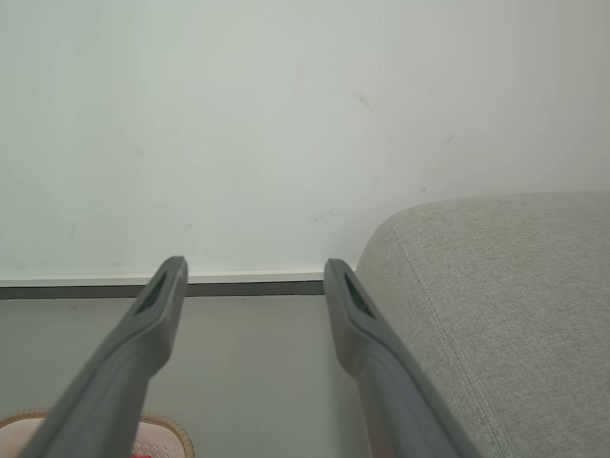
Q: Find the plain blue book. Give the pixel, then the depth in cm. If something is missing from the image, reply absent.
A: absent
Q: Point to the seat, then give the depth in cm. If something is missing from the image, reply absent.
A: [554, 304], 28.1 centimeters
